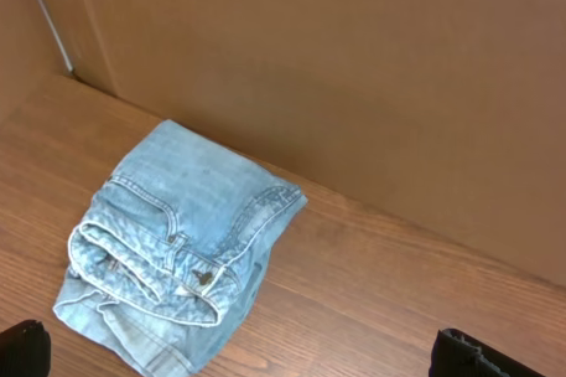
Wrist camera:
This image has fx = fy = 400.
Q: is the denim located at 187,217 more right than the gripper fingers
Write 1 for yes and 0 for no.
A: 0
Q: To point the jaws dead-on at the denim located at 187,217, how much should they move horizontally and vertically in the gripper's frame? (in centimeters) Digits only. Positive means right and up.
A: -6.6, -15.7
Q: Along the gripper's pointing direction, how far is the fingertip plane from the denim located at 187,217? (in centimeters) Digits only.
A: 35.2
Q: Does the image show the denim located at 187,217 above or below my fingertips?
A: above
